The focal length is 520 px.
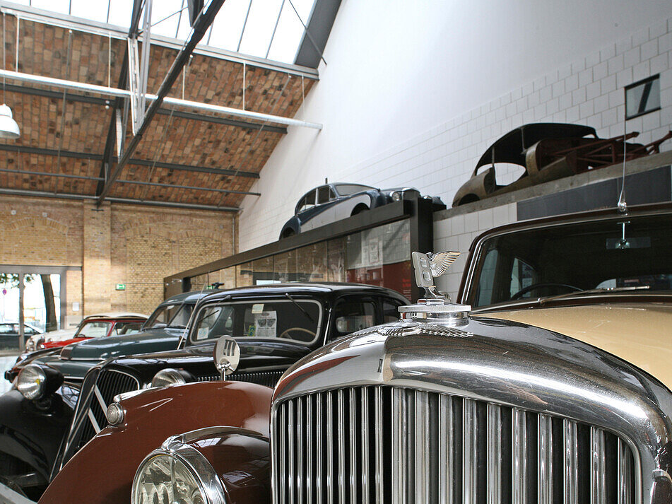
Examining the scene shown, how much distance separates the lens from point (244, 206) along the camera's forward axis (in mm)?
18037

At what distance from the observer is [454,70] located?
358 inches

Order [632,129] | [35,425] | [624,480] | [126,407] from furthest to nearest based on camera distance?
[632,129], [35,425], [126,407], [624,480]

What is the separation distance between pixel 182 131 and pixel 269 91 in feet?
9.04

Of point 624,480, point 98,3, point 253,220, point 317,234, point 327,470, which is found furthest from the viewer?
point 253,220

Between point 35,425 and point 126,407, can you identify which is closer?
point 126,407

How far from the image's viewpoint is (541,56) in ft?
25.0

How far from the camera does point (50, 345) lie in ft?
27.5

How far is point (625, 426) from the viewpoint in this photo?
829 mm

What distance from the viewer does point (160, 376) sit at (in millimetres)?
2669

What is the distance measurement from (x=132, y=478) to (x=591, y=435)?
1391mm

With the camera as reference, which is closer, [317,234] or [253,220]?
[317,234]

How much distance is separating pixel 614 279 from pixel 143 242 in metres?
16.8

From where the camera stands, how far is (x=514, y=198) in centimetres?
598

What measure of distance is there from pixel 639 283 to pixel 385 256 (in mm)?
5251

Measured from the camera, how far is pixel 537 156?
5.85 m

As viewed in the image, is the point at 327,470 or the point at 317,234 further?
the point at 317,234

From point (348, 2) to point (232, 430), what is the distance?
1257 centimetres

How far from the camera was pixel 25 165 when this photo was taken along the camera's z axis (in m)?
14.6

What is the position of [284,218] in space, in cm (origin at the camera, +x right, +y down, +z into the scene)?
(-151, -99, 1510)

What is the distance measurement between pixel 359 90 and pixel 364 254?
5691mm

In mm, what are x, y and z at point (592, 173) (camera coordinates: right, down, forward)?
(2510, -769, 5179)

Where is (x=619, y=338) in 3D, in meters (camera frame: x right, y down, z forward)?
(0.61, 0.19, 1.13)
